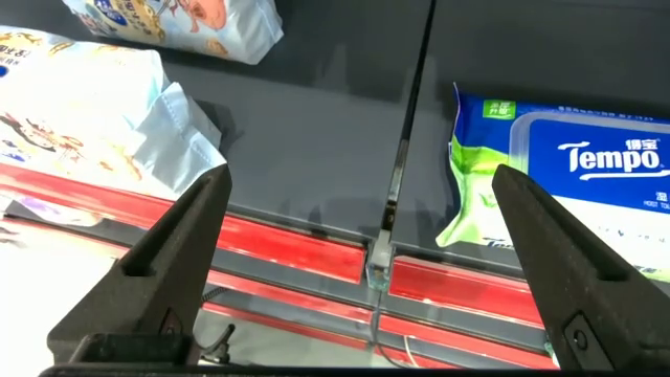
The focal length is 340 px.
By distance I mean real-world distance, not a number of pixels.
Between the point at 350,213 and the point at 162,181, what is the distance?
5.62 inches

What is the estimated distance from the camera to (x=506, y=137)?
240 millimetres

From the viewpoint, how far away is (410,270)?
10.28 inches

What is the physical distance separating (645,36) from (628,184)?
0.715 feet

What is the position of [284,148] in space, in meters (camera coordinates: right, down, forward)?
(-0.043, -0.036, 0.308)

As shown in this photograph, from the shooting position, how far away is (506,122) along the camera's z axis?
247mm

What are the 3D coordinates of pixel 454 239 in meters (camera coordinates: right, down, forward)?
(0.082, 0.034, 0.233)

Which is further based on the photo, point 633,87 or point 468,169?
point 633,87

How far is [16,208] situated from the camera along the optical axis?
80.6 centimetres

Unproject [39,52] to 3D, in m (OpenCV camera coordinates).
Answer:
(-0.192, -0.089, 0.227)

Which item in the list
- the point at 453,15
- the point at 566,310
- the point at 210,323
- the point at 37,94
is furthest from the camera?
the point at 210,323

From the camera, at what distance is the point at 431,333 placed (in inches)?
24.64

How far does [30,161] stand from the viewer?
267 millimetres

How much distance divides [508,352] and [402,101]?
1.686ft

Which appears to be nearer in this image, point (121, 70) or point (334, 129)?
point (121, 70)

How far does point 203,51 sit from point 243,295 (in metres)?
0.853

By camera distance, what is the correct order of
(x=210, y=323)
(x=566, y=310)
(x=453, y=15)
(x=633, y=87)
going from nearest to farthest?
(x=566, y=310), (x=633, y=87), (x=453, y=15), (x=210, y=323)

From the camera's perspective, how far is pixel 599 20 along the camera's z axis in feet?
1.122

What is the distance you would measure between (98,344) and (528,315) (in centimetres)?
27.5

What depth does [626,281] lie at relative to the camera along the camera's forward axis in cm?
7.6

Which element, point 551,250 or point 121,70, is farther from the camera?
point 121,70

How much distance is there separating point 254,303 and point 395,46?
2.920ft

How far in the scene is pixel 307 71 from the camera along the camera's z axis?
1.138 feet
